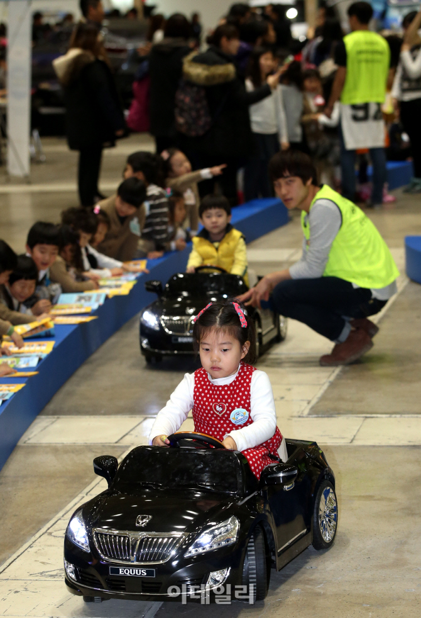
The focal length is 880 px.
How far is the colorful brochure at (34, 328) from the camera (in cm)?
639.1
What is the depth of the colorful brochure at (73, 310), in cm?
710.2
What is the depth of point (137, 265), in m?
8.391
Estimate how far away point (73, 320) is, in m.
6.906
